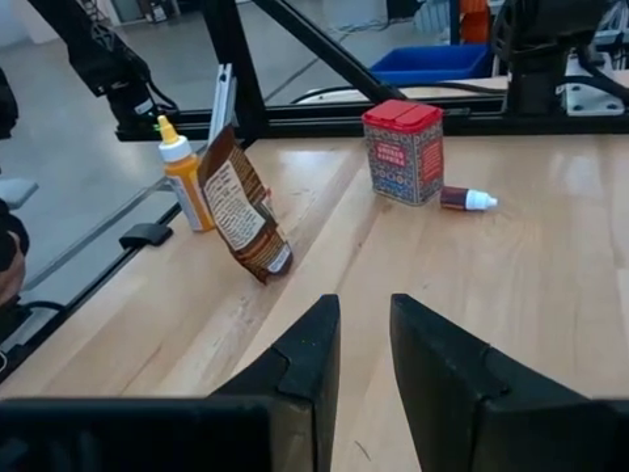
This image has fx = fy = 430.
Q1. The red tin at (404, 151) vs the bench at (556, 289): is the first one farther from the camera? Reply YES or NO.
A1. YES.

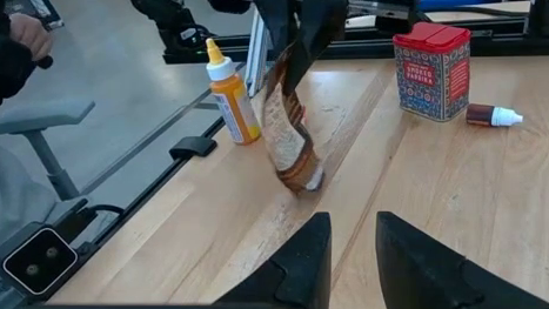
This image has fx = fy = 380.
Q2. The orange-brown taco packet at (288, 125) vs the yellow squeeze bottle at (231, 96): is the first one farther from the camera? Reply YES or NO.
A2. NO.

